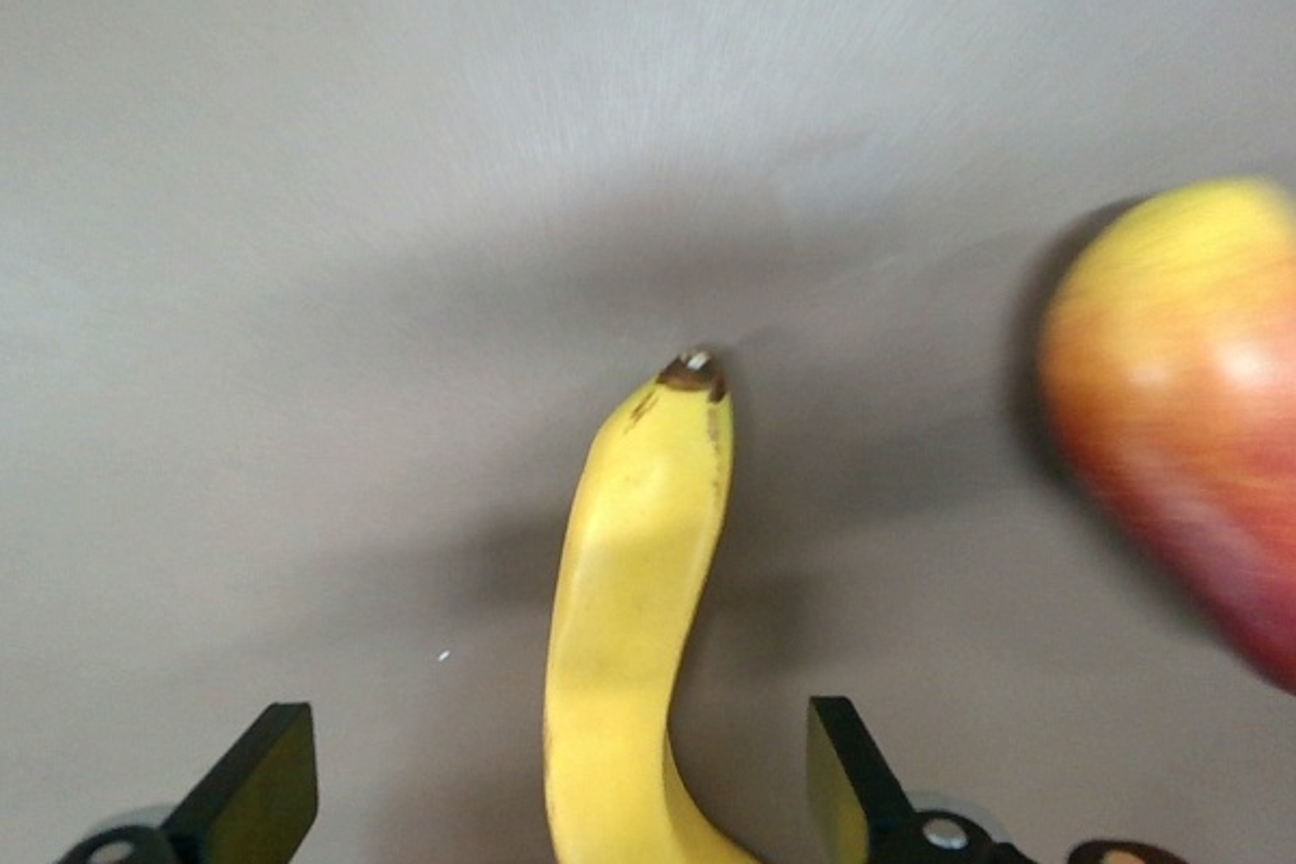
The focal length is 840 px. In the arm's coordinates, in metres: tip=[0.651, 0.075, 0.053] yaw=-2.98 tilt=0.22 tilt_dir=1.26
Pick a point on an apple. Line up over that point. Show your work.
Apple: at (1169, 335)
Going straight down, the gripper lands at: (589, 629)
Offset right in the image ≈ 0.114 m
Offset up in the image ≈ 0.073 m
Image right, in the arm's axes = (cos(yaw), sin(yaw)) = (cos(-2.98), sin(-2.98)) = (-0.987, -0.161)
Image up, in the arm's axes = (-sin(yaw), cos(yaw)) = (0.161, -0.987)
Move = offset right × image right + offset up × image up = 0.114 × (-0.987, -0.161) + 0.073 × (0.161, -0.987) = (-0.101, -0.090) m
Goal = tip + move = (0.651, 0.075) + (-0.101, -0.090) = (0.550, -0.015) m
Distance to move = √((-0.101)² + (-0.090)²) = 0.135 m
Lined up before moving (within 0.02 m)? 0.135 ≥ 0.02, so no
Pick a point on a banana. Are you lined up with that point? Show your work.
Banana: at (639, 847)
Going straight down, the gripper lands at: (589, 629)
Offset right in the image ≈ 0.012 m
Offset up in the image ≈ -0.060 m
Image right, in the arm's axes = (cos(yaw), sin(yaw)) = (cos(-2.98), sin(-2.98)) = (-0.987, -0.161)
Image up, in the arm's axes = (-sin(yaw), cos(yaw)) = (0.161, -0.987)
Move = offset right × image right + offset up × image up = 0.012 × (-0.987, -0.161) + (-0.060) × (0.161, -0.987) = (-0.022, 0.057) m
Goal = tip + move = (0.651, 0.075) + (-0.022, 0.057) = (0.629, 0.132) m
Distance to move = √((-0.022)² + 0.057²) = 0.061 m
Lined up (within 0.02 m)? 0.061 ≥ 0.02, so no
